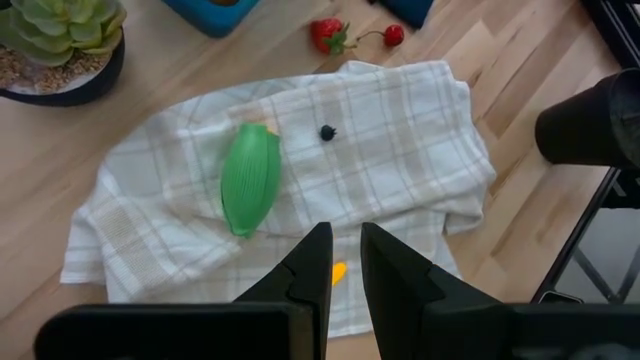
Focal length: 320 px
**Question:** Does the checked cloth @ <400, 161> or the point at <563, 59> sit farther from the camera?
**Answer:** point at <563, 59>

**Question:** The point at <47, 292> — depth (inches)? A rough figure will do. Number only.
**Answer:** 10

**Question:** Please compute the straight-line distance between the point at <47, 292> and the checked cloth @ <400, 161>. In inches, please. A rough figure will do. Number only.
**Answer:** 13

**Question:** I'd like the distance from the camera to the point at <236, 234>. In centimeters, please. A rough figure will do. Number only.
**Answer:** 26

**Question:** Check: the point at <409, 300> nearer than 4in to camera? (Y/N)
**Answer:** Y

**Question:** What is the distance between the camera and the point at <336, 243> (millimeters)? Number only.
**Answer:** 325

